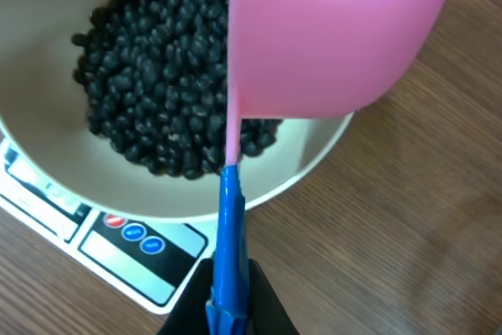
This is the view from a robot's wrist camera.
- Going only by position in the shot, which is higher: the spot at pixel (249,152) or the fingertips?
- the spot at pixel (249,152)
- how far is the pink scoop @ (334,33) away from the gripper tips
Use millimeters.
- 65 mm
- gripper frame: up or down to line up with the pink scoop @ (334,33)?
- up
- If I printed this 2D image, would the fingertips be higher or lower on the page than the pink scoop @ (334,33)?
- lower
